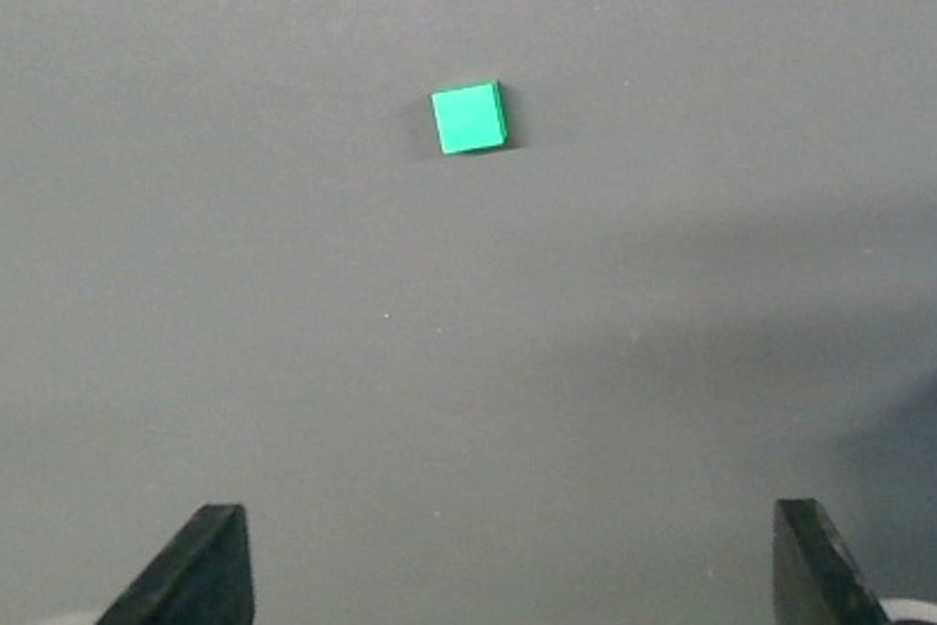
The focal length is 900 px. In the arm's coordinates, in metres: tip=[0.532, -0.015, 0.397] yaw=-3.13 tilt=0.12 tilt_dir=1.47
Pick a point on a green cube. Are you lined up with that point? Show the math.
Green cube: at (468, 109)
Going straight down, the gripper lands at: (562, 192)
Gap right in the image ≈ -0.051 m
Gap up in the image ≈ 0.055 m
Image right, in the arm's axes = (cos(yaw), sin(yaw)) = (cos(-3.13), sin(-3.13)) = (-1.000, -0.012)
Image up, in the arm's axes = (-sin(yaw), cos(yaw)) = (0.012, -1.000)
Move = gap right · image right + gap up · image up = -0.051 · (-1.000, -0.012) + 0.055 · (0.012, -1.000) = (0.052, -0.054) m
Target = tip + move = (0.532, -0.015) + (0.052, -0.054) = (0.584, -0.069) m
Length of the move = √(0.052² + (-0.054)²) = 0.075 m
Lined up (within 0.02 m)? 0.075 ≥ 0.02, so no
